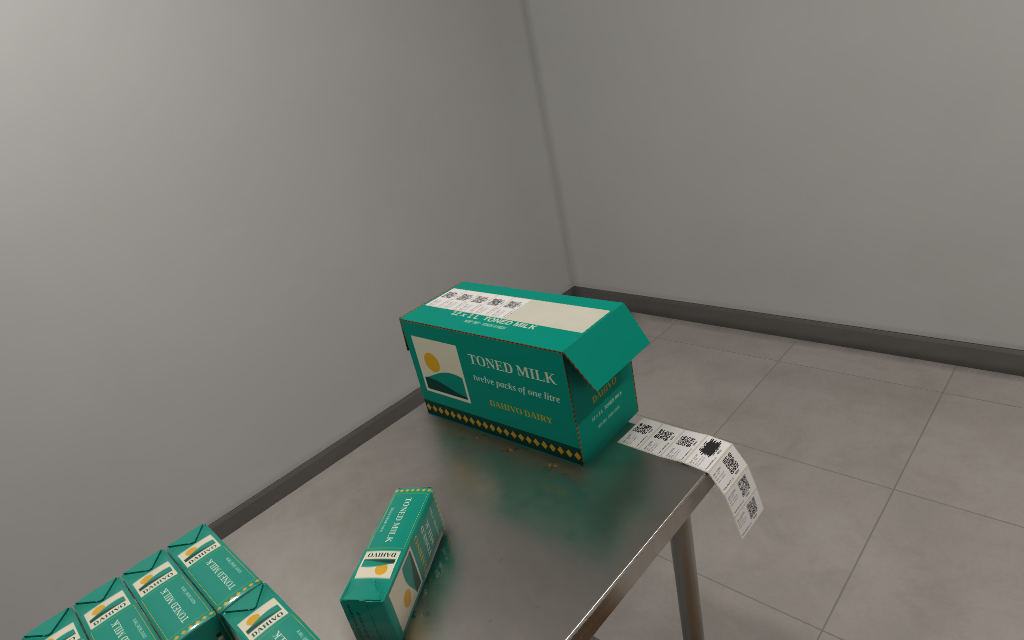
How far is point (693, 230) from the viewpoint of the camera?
2.968 metres

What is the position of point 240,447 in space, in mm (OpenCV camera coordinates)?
(-1005, 472, 2360)

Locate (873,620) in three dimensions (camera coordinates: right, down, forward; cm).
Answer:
(89.6, 74.4, 158.0)

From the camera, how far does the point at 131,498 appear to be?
211.5 cm

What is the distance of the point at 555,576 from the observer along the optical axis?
837 mm

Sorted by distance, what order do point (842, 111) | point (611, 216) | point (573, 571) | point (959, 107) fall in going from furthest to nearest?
1. point (611, 216)
2. point (842, 111)
3. point (959, 107)
4. point (573, 571)

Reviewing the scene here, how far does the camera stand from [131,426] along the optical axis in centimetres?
208.2

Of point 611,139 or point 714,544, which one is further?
point 611,139

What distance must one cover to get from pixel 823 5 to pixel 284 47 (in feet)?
6.223

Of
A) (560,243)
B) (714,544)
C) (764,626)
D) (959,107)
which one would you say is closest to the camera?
(764,626)

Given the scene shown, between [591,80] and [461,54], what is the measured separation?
620 mm

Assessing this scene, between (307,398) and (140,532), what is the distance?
2.327 ft

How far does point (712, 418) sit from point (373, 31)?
199.9cm

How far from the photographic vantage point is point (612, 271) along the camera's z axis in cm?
341.2

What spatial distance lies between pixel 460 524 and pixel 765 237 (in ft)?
7.316

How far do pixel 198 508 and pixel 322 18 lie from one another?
1832 millimetres

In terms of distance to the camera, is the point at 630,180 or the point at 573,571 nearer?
the point at 573,571

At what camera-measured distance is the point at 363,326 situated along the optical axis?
2.669 metres

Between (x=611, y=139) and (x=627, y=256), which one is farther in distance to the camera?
(x=627, y=256)

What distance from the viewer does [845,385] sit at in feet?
8.076

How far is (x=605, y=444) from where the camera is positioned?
1.066 m

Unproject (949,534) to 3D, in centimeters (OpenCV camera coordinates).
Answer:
(120.7, 59.2, 176.0)

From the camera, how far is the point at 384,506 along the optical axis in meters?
1.039
